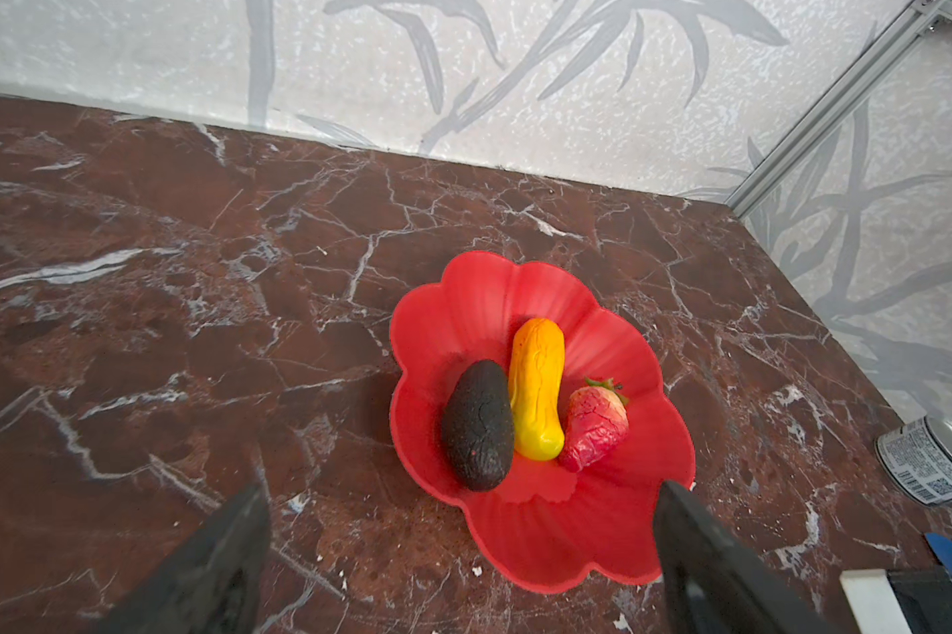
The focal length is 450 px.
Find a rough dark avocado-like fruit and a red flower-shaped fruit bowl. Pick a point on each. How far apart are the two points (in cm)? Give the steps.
Rough dark avocado-like fruit: at (479, 413), depth: about 31.1 cm
Red flower-shaped fruit bowl: at (554, 525), depth: about 31.9 cm
Difference across the image: about 9.4 cm
Depth difference = 31.9 - 31.1 = 0.8 cm
Straight-line distance = sqrt(difference across the image^2 + depth difference^2) = sqrt(9.4^2 + 0.8^2) = 9.4 cm
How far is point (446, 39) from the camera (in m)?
0.51
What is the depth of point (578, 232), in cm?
58.9
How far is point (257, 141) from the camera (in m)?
0.48
